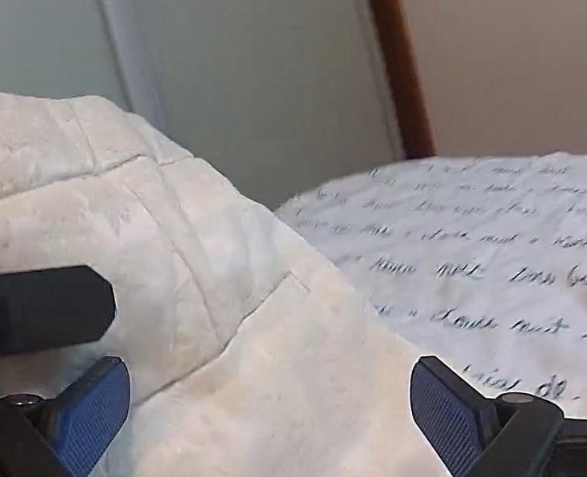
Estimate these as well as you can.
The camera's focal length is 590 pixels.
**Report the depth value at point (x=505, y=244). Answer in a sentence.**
It's roughly 0.45 m from the lens.

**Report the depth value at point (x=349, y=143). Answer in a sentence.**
It's roughly 1.56 m from the lens.

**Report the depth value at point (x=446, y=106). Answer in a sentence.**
It's roughly 1.65 m from the lens.

